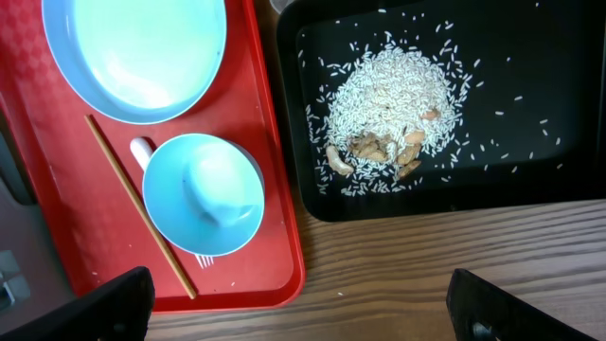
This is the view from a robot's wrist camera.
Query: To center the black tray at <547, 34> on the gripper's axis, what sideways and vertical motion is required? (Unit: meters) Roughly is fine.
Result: 0.20 meters to the right; 0.07 meters up
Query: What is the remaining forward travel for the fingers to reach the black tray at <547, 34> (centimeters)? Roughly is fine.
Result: 20 centimeters
